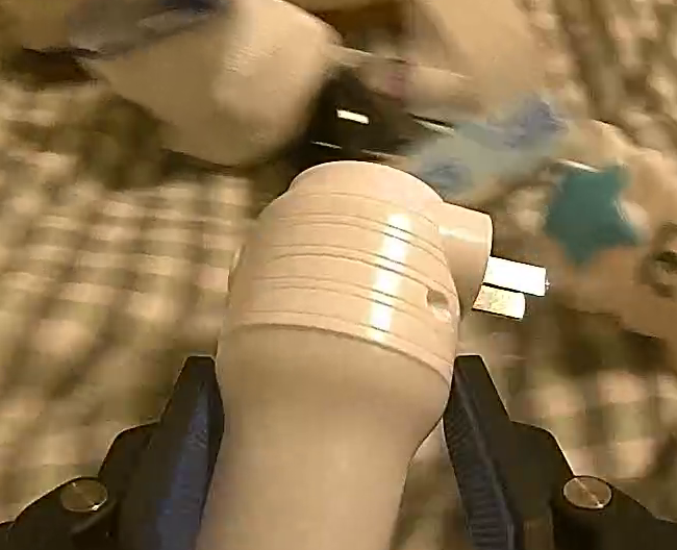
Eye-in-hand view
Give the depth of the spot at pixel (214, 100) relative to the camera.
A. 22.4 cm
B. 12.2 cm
A. 22.4 cm
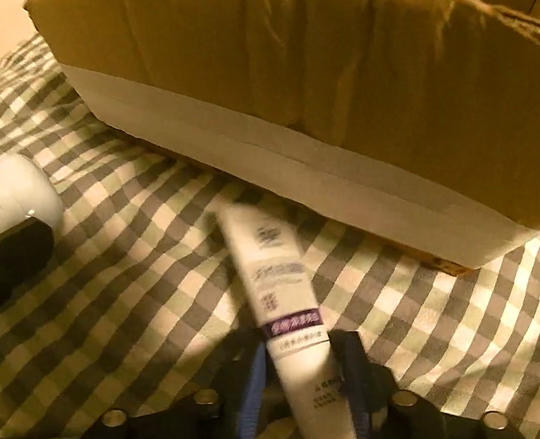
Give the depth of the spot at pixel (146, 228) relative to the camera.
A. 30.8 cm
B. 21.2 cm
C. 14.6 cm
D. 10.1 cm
C. 14.6 cm
